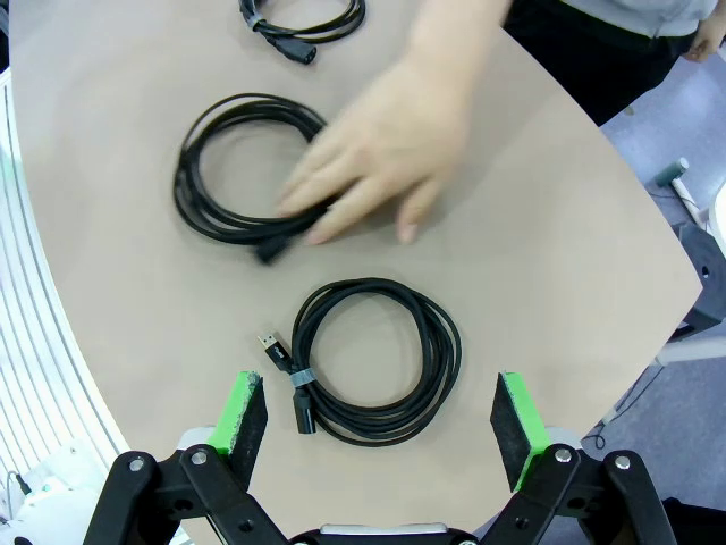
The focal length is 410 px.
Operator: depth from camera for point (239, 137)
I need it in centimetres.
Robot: The camera is 37.9 cm from point (239, 137).
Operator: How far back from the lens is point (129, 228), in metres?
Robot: It's about 0.354 m away.
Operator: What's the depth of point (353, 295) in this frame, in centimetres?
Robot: 35.0 cm.
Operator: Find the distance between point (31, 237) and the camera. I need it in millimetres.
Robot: Close to 495 mm.
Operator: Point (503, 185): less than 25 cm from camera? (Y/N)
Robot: N
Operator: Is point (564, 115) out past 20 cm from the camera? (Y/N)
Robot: Y
